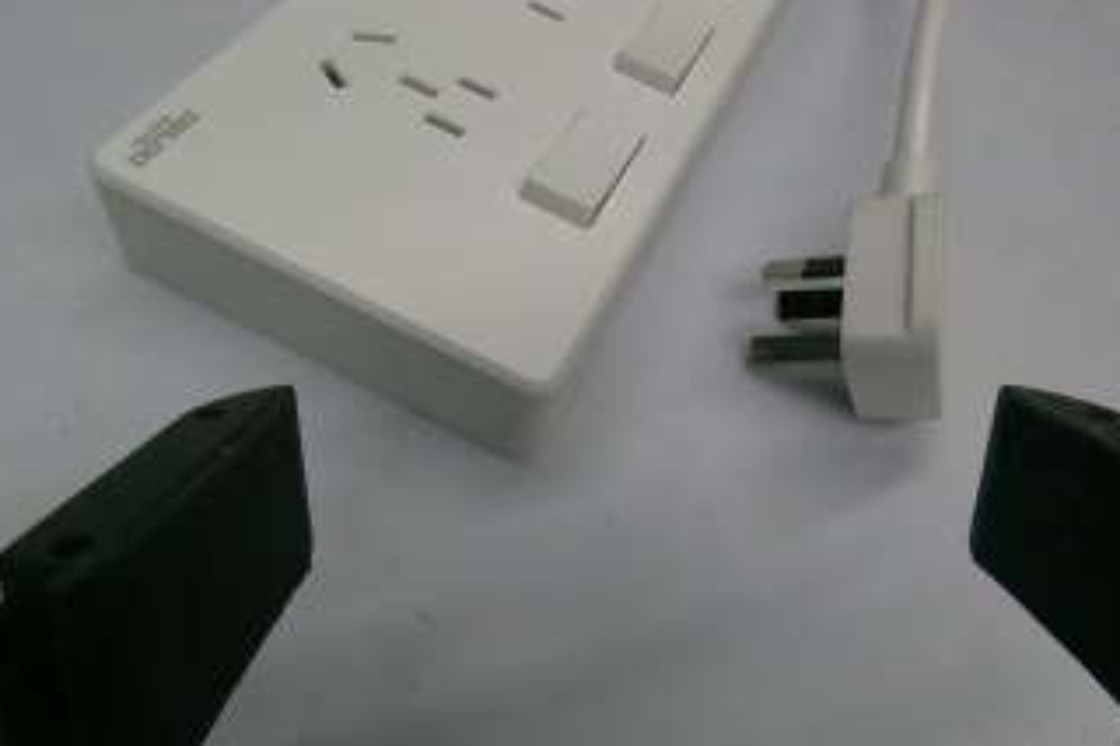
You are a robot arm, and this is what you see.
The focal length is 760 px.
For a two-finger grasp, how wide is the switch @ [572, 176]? 1.4 cm
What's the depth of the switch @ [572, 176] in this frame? 13.8 cm
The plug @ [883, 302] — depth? 13.1 cm
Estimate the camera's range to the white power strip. 13.1 cm
